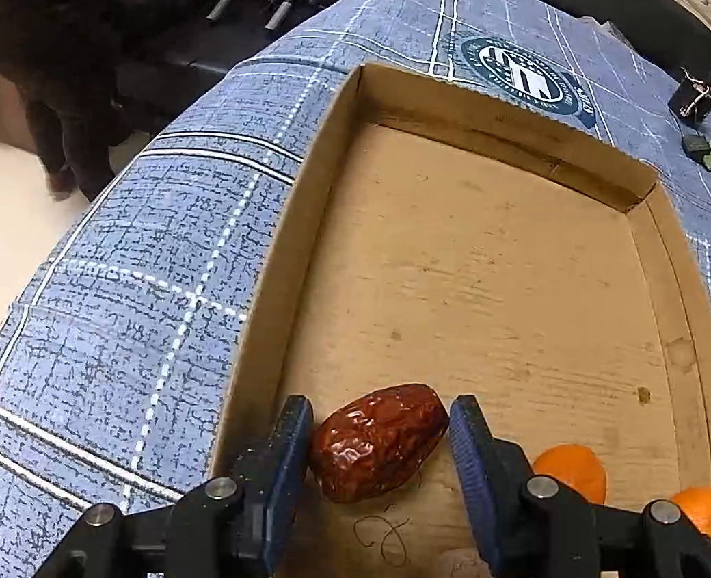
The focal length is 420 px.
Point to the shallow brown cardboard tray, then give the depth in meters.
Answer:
[668, 261], 0.199 meters

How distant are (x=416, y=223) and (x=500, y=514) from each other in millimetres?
144

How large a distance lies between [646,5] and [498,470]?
146.8 cm

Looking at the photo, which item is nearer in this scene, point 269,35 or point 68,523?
point 68,523

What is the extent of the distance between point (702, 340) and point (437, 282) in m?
0.148

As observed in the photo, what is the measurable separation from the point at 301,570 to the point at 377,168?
0.181m

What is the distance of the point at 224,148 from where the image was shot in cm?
18.9

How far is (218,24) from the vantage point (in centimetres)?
92.1

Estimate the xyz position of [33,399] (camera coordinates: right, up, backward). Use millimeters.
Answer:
(-114, -38, -112)

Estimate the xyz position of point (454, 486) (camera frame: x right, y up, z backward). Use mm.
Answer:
(34, -68, -131)

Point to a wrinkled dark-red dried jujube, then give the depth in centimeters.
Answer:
(379, 442), 11.3 centimeters

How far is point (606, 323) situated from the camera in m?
0.185

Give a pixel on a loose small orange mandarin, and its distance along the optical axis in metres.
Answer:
[570,471], 0.114 metres

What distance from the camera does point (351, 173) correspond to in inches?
8.01

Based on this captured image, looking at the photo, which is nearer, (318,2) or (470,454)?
(470,454)

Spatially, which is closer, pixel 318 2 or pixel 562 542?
pixel 562 542

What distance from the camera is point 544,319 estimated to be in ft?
0.584

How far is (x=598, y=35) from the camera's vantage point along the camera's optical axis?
0.482 meters

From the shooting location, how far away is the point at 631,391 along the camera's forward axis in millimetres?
166

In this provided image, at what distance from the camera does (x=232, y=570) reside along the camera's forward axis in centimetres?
6.3
